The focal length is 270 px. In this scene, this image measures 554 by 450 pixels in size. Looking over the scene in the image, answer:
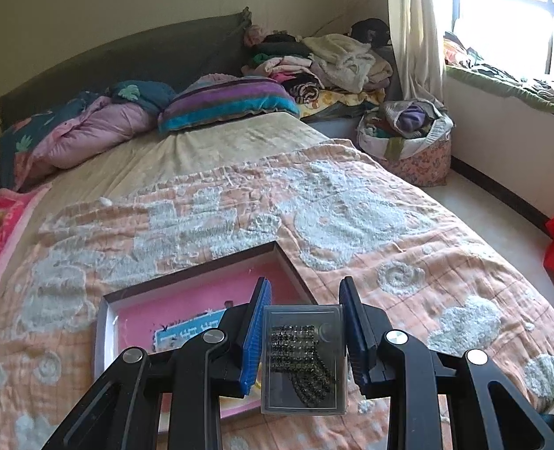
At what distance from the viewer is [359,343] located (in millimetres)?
76

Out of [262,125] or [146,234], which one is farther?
[262,125]

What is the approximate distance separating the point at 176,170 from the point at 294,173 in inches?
14.47

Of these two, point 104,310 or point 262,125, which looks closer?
point 104,310

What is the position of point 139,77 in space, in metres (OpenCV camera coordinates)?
(-0.998, -1.023, 1.538)

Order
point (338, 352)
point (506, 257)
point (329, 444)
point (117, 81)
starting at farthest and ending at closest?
point (117, 81), point (506, 257), point (329, 444), point (338, 352)

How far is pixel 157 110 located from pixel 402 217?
1.16 meters

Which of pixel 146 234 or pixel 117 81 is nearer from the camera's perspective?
pixel 146 234

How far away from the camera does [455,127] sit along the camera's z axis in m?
1.38

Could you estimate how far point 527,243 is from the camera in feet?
3.17

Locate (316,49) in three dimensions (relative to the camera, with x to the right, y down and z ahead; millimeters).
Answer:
(238, -1189, 1550)

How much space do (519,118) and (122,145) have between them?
2053mm

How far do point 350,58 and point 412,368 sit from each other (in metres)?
1.78

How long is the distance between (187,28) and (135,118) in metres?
1.05

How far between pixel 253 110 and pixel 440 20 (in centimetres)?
134.6

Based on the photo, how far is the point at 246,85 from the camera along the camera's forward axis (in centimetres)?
111.8

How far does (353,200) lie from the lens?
548mm

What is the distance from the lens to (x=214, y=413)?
0.06 m

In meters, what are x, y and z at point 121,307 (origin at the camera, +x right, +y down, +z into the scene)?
(-0.253, 0.131, 0.372)

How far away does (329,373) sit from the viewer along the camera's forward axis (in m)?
0.09

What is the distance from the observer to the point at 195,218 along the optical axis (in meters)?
0.56

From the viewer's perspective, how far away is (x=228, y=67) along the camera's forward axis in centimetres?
171.4

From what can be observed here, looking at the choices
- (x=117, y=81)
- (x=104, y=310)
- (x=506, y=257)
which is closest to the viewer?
(x=104, y=310)
